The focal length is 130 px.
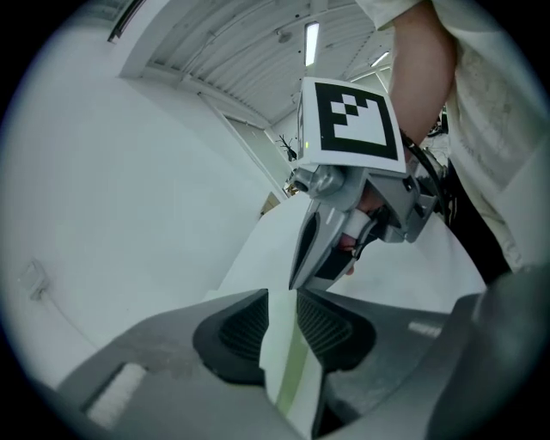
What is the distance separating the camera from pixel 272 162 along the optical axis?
2.898 m

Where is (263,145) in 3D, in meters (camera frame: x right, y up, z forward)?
(-0.415, 1.968, 2.987)

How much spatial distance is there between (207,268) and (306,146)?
1.922 feet

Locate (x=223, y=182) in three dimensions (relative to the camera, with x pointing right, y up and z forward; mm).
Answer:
(-406, 292, 863)

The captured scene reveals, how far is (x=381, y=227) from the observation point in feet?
0.392

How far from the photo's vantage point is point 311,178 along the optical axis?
0.129 metres

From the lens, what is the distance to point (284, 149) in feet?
12.889

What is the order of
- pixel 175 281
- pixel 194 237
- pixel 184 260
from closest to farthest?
1. pixel 175 281
2. pixel 184 260
3. pixel 194 237

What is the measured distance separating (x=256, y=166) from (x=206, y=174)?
2.962 feet

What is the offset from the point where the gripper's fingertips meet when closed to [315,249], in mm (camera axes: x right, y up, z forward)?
(26, 28, 11)

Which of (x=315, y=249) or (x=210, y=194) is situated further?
(x=210, y=194)

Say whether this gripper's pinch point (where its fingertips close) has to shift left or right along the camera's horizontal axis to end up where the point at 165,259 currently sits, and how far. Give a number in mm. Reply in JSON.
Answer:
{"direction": "left", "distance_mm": 428}

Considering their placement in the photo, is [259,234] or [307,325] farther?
[259,234]

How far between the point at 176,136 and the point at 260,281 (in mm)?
1032

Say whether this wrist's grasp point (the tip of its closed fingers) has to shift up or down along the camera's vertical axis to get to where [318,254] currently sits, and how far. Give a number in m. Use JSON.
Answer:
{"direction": "up", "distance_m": 0.024}

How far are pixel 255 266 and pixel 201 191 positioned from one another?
0.556 metres

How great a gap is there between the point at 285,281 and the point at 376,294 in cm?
19.2

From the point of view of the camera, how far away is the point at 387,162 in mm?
77

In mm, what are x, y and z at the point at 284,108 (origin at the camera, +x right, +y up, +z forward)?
(146, 4045, 3703)

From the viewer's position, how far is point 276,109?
353.5cm

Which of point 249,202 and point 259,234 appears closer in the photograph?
point 259,234

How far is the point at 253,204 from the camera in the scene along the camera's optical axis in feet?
3.462

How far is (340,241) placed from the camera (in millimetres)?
114

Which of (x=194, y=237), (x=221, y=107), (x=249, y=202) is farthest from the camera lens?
(x=221, y=107)

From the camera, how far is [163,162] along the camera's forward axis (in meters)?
0.515

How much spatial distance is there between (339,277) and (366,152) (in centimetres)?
11.7

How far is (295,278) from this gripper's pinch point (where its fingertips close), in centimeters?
2.8
